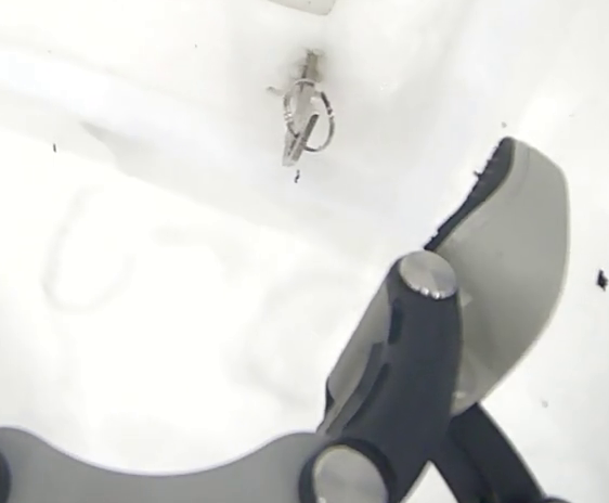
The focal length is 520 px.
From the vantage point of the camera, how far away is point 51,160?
0.205 metres

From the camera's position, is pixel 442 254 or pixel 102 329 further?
pixel 102 329

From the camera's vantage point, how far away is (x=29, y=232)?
0.726ft

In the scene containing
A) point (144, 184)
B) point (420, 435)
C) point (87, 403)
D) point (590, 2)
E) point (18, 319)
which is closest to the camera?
point (420, 435)

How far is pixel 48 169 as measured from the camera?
20.7cm

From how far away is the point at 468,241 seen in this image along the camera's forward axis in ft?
0.314

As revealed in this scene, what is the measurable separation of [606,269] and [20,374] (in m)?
0.266

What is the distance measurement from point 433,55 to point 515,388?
156mm

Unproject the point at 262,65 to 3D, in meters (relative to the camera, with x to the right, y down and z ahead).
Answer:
(-0.012, -0.057, 0.156)

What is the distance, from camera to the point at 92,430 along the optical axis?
276mm

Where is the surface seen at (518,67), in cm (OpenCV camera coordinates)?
(7.4, -6.3, 18.9)

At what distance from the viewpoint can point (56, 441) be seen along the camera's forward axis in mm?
281

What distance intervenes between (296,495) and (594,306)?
0.201m

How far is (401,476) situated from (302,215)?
0.483 feet

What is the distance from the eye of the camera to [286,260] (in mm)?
227

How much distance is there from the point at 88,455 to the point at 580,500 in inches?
9.23

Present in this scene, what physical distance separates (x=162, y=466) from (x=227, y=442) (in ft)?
0.132

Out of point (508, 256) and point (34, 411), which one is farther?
point (34, 411)

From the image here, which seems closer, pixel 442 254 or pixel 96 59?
pixel 442 254

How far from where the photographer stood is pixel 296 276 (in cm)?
23.0

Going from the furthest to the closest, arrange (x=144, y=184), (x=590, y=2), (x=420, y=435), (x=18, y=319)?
1. (x=18, y=319)
2. (x=144, y=184)
3. (x=590, y=2)
4. (x=420, y=435)

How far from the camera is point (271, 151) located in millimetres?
203

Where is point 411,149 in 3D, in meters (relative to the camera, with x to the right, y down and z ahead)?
(0.032, -0.031, 0.167)
